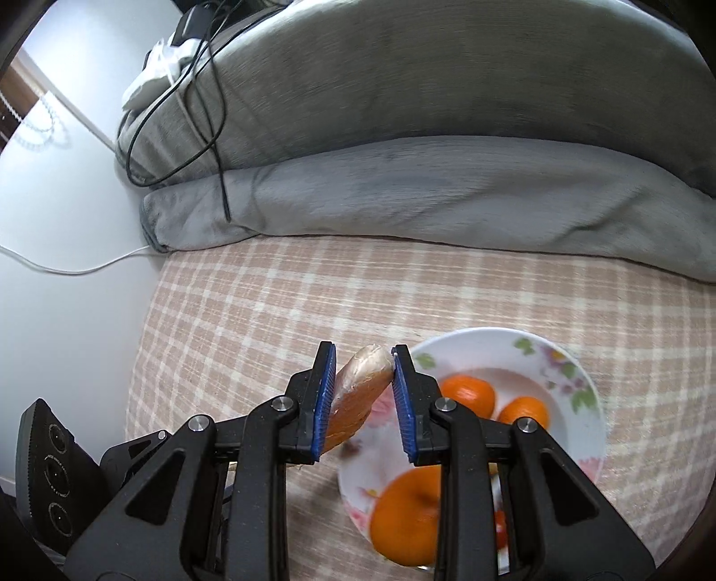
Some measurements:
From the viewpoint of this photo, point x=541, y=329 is 7 inches away.
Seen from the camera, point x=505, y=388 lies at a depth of 6 inches.
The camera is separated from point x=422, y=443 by 3 inches.
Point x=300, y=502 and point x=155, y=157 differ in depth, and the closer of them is point x=300, y=502.
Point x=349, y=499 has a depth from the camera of 6 inches.
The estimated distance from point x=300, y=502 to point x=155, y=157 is 18 inches.
